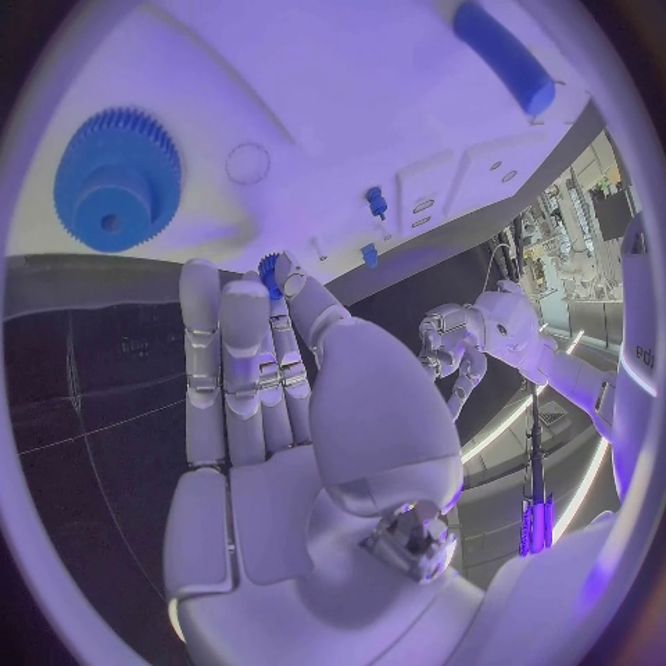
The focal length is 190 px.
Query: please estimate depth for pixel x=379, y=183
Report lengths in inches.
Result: Pixel x=379, y=183 appears at a camera distance of 5.0 in.
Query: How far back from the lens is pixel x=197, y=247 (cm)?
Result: Pixel x=197, y=247 is at a depth of 11.4 cm.
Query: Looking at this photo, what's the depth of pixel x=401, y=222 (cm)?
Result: From where the picture was taken, pixel x=401, y=222 is about 19.4 cm away.
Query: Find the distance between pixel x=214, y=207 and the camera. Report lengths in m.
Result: Measured from the camera, pixel x=214, y=207 is 0.091 m away.
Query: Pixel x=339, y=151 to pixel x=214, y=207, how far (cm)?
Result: Going straight from pixel x=339, y=151 to pixel x=214, y=207 covers 7.8 cm.
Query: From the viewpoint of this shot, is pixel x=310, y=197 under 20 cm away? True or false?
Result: True
